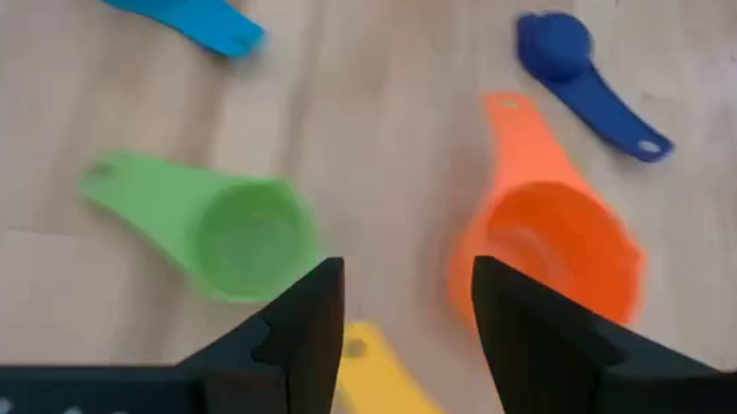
Weighing the point at (3, 335) against the point at (191, 7) for camera distance, the nearer is the point at (3, 335).
Seen from the camera, the point at (94, 101) lies at a depth of 0.247 metres.
The point at (108, 280) is at a depth of 0.220 metres.
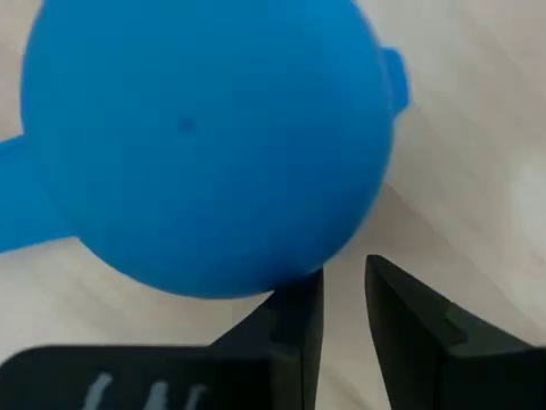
Weighing the point at (64, 175) against the point at (479, 78) for camera distance, the nearer is the point at (64, 175).
Seen from the camera, the point at (433, 183) lies at a depth of 0.109 metres.
The point at (13, 212) is at a depth of 0.115 metres.
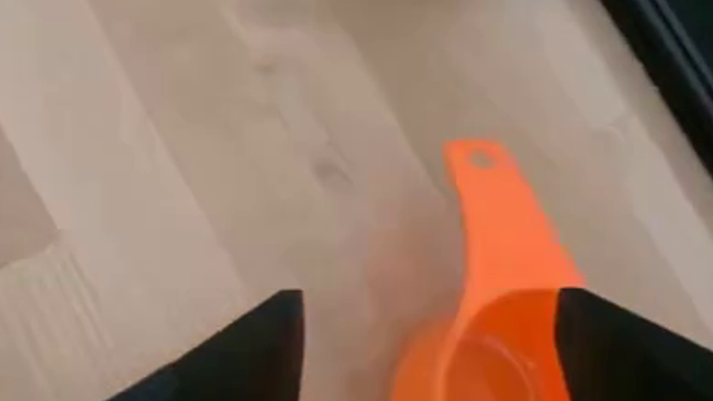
Weighing the point at (689, 387) against the point at (590, 111) for camera distance, the nearer is the point at (689, 387).
Seen from the camera, the point at (584, 8) lies at a depth of 0.328 metres.
The point at (318, 331) is at a depth of 0.220 metres.
